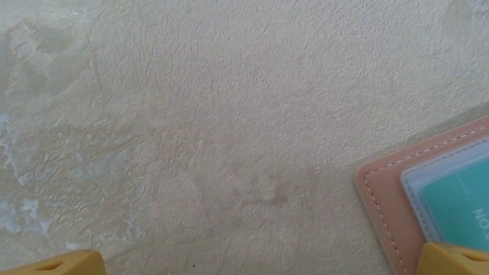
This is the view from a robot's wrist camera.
Determine whether the teal credit card or the card holder near (381, 192) is closer to the gripper's fingertip.
the card holder

